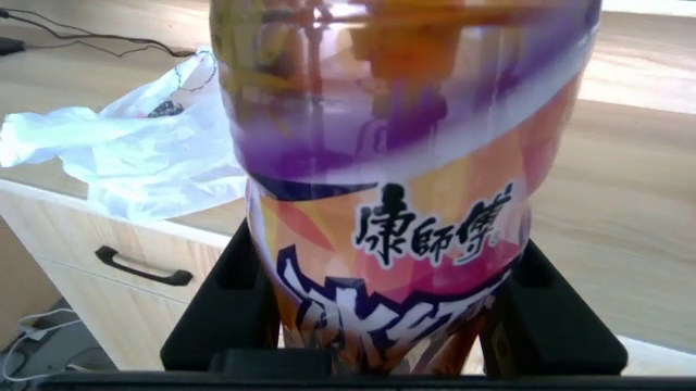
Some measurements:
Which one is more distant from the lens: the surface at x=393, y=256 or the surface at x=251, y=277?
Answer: The surface at x=251, y=277
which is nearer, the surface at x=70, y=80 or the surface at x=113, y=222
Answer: The surface at x=113, y=222
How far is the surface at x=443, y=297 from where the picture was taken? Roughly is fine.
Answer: 69 millimeters
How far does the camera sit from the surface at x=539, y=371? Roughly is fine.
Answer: 65 millimeters
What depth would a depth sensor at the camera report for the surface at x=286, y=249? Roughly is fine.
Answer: 70 millimeters
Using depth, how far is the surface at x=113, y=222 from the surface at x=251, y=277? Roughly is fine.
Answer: 324 millimeters
